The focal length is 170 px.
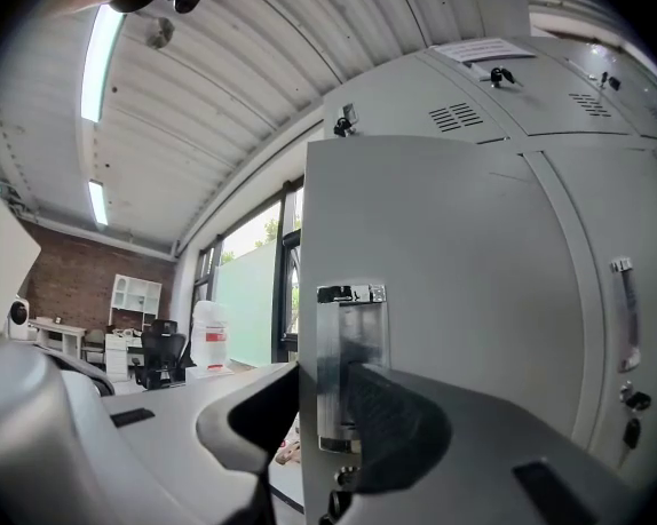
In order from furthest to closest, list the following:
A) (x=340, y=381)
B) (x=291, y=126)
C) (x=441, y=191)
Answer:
(x=291, y=126) > (x=441, y=191) > (x=340, y=381)

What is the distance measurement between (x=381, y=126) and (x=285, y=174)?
1.591 m

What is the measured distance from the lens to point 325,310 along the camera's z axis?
101mm

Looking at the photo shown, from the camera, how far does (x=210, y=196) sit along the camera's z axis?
83.75 inches

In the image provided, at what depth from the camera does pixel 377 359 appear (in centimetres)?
9.2

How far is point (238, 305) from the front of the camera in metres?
1.792

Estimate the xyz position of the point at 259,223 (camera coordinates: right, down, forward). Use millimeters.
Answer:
(-826, -474, 1974)

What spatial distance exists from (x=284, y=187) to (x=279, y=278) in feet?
3.201

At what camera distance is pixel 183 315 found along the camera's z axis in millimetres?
2478

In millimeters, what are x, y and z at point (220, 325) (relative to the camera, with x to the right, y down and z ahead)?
(-753, 428, 1034)

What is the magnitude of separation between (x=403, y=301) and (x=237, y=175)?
6.914ft

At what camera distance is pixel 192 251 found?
288.9 cm

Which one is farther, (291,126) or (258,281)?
(258,281)

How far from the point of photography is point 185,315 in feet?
8.253

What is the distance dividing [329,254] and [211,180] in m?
2.540

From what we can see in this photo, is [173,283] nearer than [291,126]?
No

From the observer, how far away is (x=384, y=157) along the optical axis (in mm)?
129

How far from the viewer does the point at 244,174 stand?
1.660 m

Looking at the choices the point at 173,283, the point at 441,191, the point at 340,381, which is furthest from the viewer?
the point at 173,283

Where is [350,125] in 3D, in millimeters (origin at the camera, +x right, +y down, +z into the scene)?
(41, -256, 276)

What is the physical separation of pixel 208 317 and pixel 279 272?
2.060ft

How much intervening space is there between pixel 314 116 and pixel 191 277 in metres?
3.293

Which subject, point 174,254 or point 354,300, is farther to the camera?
point 174,254
